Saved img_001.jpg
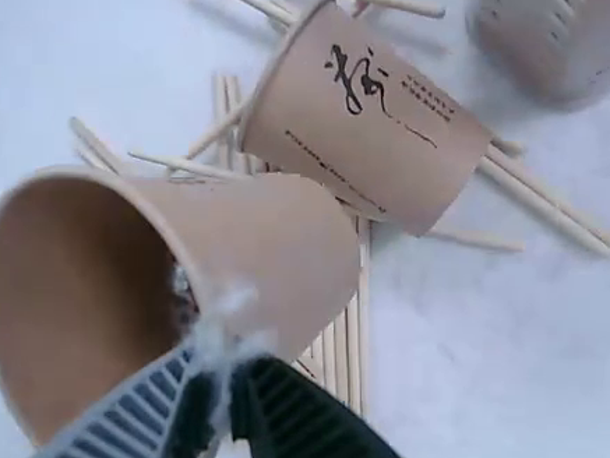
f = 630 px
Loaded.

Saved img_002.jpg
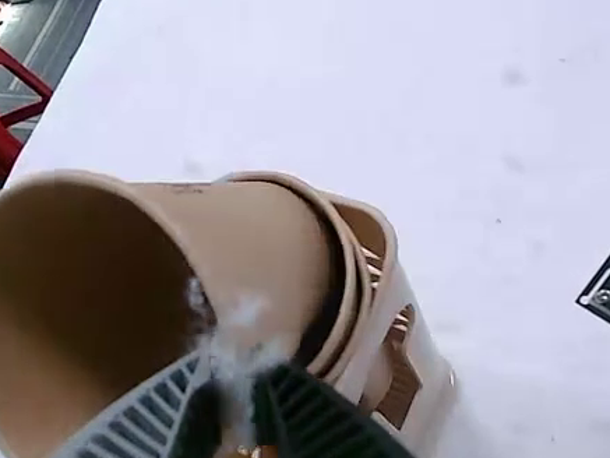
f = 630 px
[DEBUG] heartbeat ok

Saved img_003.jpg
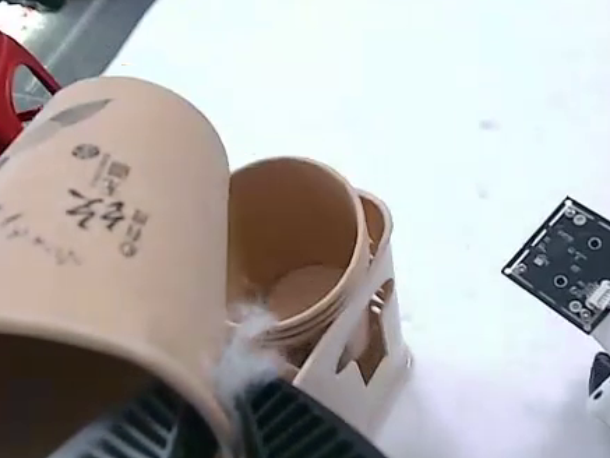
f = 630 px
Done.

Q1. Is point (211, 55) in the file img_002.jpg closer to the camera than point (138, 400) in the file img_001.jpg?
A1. nope

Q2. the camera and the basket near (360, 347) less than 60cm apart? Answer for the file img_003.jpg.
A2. yep

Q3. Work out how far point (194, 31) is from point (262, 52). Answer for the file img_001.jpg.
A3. 4.1cm

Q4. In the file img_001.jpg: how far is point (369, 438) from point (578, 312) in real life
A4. 20.9cm

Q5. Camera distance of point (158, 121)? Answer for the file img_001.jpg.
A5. 33.4cm

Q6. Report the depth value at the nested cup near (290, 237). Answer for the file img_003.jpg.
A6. 30.0cm

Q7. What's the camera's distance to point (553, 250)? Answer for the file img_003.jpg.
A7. 24.1cm

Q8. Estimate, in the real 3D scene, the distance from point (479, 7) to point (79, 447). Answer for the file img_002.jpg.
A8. 40.4cm

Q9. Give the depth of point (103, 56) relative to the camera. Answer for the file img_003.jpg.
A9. 189.1cm

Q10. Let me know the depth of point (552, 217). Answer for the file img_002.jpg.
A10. 34.9cm

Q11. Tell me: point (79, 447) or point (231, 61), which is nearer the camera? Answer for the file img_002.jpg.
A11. point (79, 447)

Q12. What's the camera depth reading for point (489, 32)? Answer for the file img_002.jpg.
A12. 41.5cm

